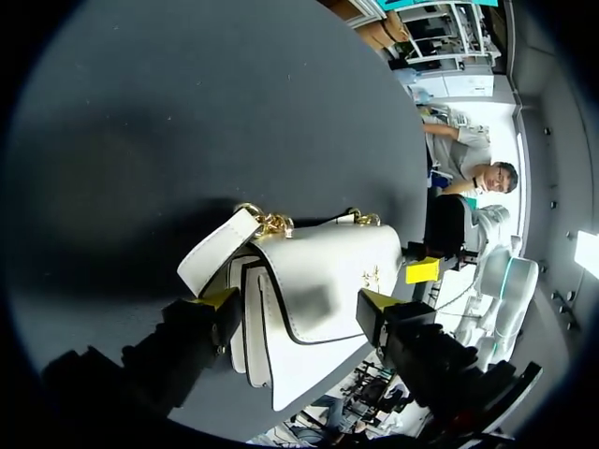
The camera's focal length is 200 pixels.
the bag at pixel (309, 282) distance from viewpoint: 11 cm
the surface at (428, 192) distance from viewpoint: 90 cm
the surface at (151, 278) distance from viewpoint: 10 cm
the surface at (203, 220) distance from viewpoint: 12 cm
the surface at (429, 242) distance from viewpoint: 26 cm
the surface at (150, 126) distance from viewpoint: 9 cm
